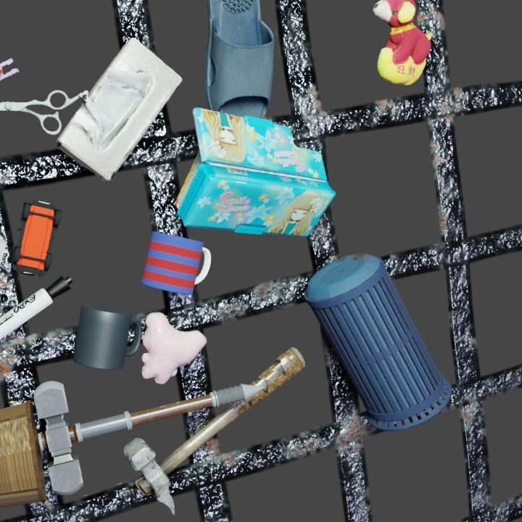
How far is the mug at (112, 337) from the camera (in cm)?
93.3
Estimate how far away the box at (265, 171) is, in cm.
94.9
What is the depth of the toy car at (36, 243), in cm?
89.2
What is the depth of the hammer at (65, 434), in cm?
93.5
